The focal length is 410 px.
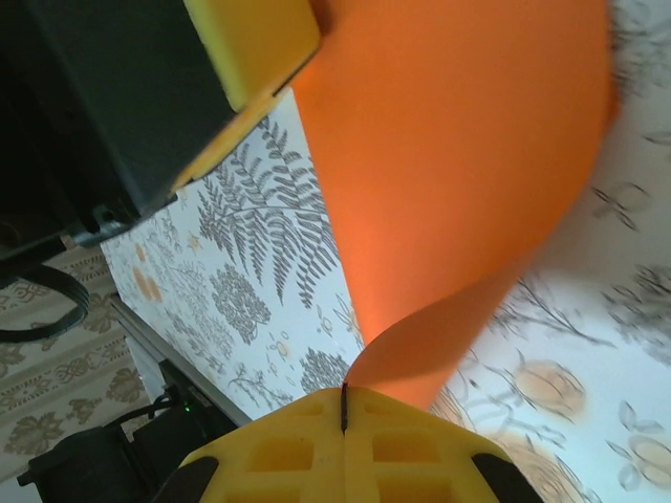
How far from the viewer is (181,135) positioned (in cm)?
9.7

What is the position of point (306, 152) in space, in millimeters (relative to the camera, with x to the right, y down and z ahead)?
(-12, -37, 153)

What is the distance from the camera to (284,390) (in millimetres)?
253

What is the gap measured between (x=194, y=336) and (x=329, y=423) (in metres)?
0.32

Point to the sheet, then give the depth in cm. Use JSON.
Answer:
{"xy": [461, 157], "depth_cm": 10.5}

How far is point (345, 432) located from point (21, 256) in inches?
3.61

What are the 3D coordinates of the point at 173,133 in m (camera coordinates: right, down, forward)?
(-0.039, -0.028, 0.097)

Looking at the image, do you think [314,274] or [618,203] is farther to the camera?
[314,274]

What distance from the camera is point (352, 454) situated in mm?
62

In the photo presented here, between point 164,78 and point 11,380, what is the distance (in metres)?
0.67

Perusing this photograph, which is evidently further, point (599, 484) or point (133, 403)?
point (133, 403)

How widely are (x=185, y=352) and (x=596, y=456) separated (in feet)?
1.22

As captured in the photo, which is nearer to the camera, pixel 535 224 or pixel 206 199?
pixel 535 224

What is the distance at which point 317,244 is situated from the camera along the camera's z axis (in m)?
0.17

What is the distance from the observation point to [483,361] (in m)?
0.13

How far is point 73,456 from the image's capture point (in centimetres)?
33.3

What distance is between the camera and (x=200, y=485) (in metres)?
0.06

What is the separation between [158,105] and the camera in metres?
0.09
